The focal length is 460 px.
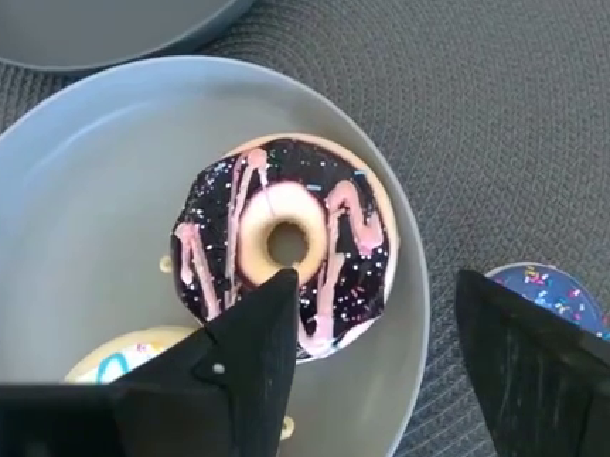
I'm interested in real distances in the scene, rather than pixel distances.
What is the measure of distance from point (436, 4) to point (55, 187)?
0.618ft

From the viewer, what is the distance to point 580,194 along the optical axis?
6.93 inches

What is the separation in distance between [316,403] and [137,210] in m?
0.110

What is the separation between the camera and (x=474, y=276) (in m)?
0.099

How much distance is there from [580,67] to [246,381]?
198 millimetres

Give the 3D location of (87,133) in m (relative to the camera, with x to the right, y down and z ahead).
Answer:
(-0.095, -0.042, 0.207)

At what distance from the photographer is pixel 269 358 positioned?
7.7cm

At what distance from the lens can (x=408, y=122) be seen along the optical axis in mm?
194

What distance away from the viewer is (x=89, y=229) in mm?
204

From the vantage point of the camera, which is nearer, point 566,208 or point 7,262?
point 566,208

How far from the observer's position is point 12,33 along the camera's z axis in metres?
0.231

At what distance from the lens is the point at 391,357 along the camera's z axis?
0.164 meters

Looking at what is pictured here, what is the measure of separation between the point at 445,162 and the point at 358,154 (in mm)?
41

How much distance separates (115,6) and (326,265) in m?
0.171

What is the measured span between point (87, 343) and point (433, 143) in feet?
0.542

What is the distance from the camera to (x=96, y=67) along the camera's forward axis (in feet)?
0.643

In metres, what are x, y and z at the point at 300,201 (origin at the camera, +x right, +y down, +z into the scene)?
(-0.001, -0.009, 0.162)

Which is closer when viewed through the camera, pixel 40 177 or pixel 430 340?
pixel 430 340

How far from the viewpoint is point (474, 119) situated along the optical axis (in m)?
0.189

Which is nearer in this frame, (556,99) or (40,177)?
(556,99)

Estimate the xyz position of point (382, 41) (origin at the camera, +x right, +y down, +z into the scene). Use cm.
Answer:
(3.5, -8.4, 20.3)
